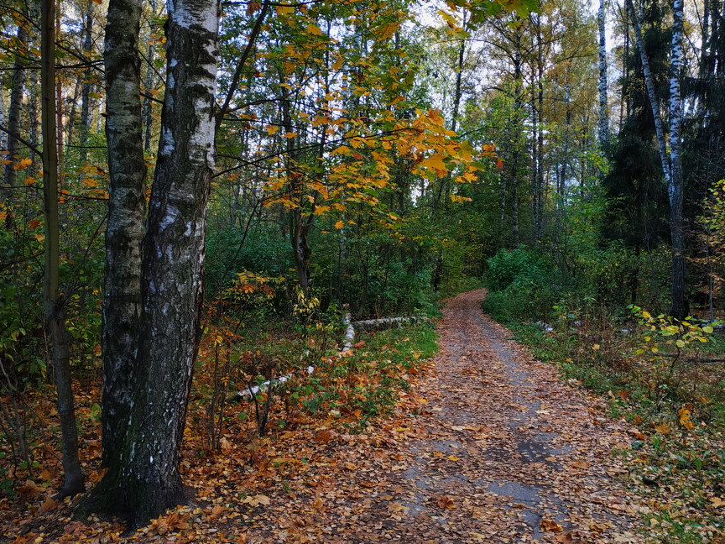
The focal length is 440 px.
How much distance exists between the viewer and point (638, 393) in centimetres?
642

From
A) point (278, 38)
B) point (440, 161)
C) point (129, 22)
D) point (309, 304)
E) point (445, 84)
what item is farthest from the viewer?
point (445, 84)

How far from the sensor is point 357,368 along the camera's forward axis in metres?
7.34

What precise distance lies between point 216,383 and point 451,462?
2.64m

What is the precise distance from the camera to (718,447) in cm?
459

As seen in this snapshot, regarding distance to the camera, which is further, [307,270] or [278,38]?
[307,270]

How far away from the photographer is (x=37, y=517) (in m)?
3.31

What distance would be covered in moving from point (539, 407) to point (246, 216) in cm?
1466

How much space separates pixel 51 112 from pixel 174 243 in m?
1.02

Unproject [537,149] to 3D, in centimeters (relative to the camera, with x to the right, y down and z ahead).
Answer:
(894, -621, 2172)

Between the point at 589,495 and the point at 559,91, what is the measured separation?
28.0 meters

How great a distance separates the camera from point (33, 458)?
4138 millimetres

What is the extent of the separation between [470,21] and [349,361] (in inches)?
218

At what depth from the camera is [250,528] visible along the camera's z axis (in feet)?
10.9

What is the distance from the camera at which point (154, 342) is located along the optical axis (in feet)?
10.4

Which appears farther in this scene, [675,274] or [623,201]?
[623,201]

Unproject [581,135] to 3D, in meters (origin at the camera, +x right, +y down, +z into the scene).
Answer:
(13.89, -8.60, 26.76)

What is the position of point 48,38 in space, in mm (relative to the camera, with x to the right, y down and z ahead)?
(-1881, -1407, 2773)

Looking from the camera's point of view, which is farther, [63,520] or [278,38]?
[278,38]

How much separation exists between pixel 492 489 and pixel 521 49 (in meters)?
22.3

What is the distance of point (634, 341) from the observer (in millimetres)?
9027

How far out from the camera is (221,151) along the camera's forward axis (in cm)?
551

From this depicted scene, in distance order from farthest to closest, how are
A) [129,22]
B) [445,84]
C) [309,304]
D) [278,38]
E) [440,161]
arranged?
1. [445,84]
2. [309,304]
3. [278,38]
4. [129,22]
5. [440,161]
